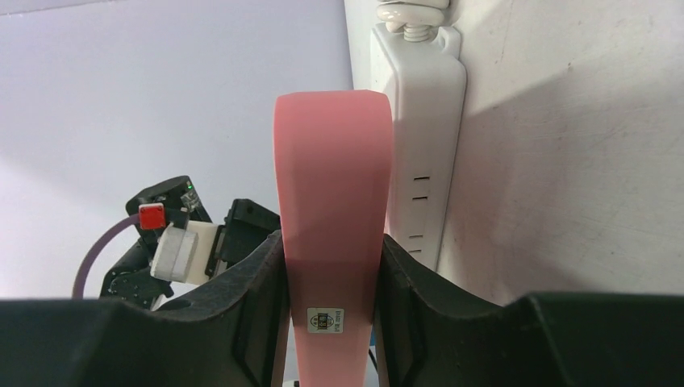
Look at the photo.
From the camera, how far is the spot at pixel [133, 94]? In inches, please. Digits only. 29.9
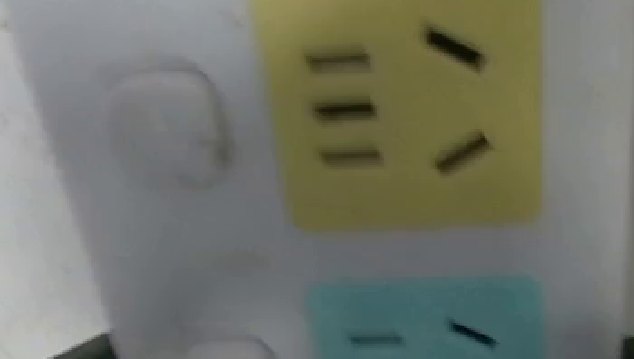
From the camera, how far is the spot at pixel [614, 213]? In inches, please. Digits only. 4.1
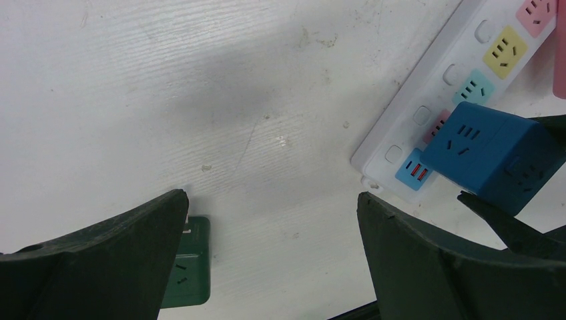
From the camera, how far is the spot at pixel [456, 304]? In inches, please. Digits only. 2.6
